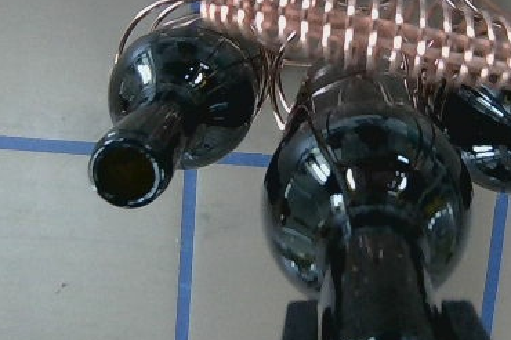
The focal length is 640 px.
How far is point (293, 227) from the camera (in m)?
0.208
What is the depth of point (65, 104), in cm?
47.2
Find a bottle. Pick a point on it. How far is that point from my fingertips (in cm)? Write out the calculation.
Where the fingertips would meet: at (378, 335), depth: about 16.0 cm
Bottle: at (185, 83), depth: about 28.8 cm
Forward = object depth - fingertip depth = 28.8 - 16.0 = 12.8 cm
Right of the fingertips: about -7.7 cm
Down from the fingertips: about -6.7 cm
Total distance = sqrt(forward^2 + right^2 + down^2) = sqrt(12.8^2 + (-7.7)^2 + (-6.7)^2) = 16.4 cm
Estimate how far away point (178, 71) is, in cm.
29.4
